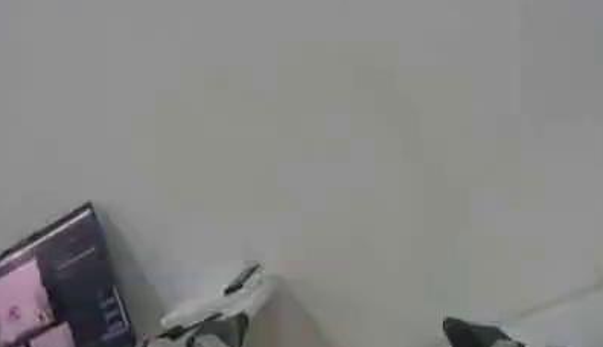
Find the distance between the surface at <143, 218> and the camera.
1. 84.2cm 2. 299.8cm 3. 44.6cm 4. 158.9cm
1.
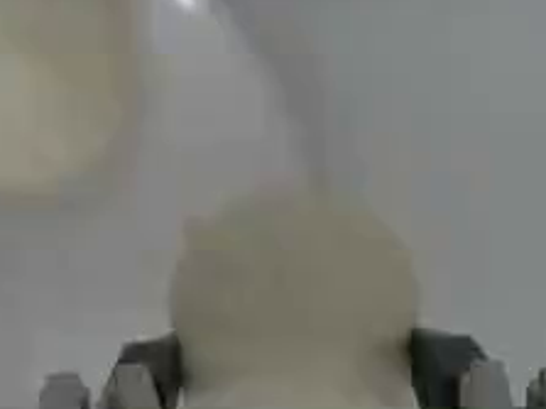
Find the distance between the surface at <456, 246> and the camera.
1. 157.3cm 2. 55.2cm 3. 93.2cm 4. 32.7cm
4.
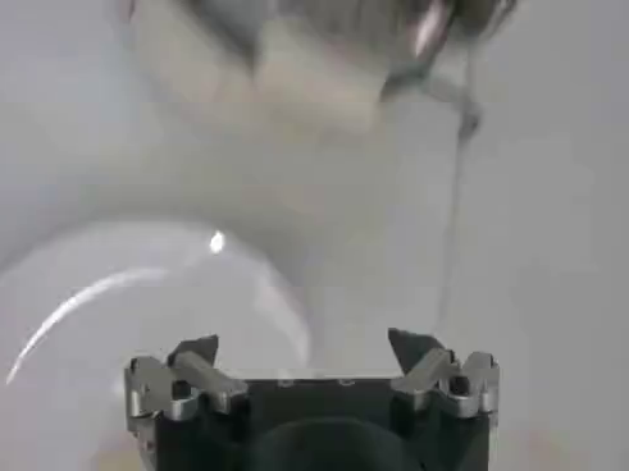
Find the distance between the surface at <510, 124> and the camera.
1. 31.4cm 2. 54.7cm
2.
